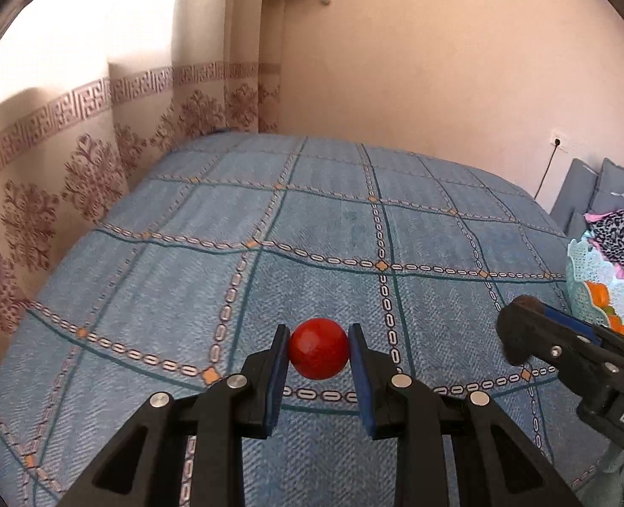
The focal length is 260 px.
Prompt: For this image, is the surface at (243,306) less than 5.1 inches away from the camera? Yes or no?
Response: no

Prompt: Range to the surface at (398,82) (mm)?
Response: around 931 millimeters

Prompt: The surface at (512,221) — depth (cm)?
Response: around 34.0 centimeters

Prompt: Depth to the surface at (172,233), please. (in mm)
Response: around 251 millimeters

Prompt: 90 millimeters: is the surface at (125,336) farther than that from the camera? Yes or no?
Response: yes

